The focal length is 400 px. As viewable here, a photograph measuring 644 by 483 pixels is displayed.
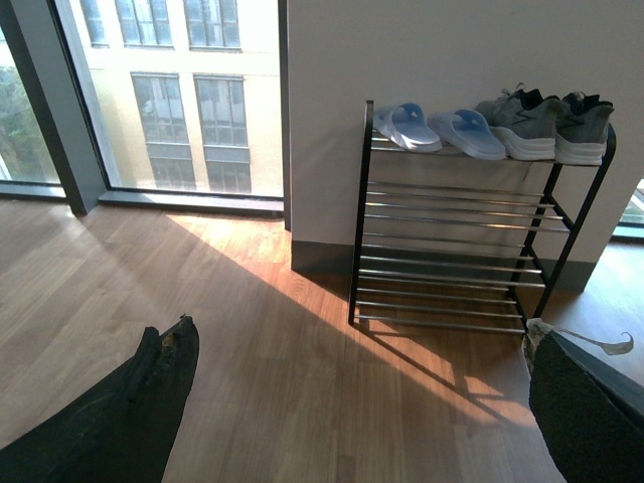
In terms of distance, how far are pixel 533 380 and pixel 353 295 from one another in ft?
3.21

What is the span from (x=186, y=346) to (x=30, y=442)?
3.4 centimetres

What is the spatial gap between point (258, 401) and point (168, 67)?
47.73 inches

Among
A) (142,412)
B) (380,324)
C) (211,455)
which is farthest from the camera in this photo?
(380,324)

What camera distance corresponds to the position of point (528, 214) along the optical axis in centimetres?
109.0

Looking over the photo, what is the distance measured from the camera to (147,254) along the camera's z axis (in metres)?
1.34

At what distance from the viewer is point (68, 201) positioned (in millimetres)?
1602

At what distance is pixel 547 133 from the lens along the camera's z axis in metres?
0.74

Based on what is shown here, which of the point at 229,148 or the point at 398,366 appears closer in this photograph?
the point at 398,366

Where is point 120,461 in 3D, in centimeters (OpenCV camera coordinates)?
(-3.5, 3.7, 6.9)

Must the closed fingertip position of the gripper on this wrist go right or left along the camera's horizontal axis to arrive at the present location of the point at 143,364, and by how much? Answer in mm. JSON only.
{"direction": "left", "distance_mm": 44}

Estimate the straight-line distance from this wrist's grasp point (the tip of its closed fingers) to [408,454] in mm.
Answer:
803

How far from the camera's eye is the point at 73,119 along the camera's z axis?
150.1 centimetres

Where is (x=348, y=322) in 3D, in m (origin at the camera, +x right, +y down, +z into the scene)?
(0.073, 0.201, 1.075)

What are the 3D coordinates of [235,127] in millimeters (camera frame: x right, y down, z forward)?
(-329, -462, 1547)

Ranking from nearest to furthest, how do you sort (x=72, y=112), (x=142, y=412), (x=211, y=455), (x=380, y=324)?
(x=142, y=412), (x=211, y=455), (x=380, y=324), (x=72, y=112)

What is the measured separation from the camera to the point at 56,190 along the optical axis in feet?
5.57

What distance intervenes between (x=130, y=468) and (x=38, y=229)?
1.73 m

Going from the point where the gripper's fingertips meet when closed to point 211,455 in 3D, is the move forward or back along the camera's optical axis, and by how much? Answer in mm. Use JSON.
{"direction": "forward", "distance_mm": 680}

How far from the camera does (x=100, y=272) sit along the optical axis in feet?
4.14

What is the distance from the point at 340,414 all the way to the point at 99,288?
2.689 ft

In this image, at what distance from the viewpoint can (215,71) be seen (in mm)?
1440

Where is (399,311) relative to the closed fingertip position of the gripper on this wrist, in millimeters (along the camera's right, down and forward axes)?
(209, 157, 1013)

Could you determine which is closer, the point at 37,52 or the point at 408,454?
the point at 408,454

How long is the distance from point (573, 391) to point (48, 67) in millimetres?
1762

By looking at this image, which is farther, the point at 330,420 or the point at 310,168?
the point at 310,168

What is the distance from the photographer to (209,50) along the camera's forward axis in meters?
1.40
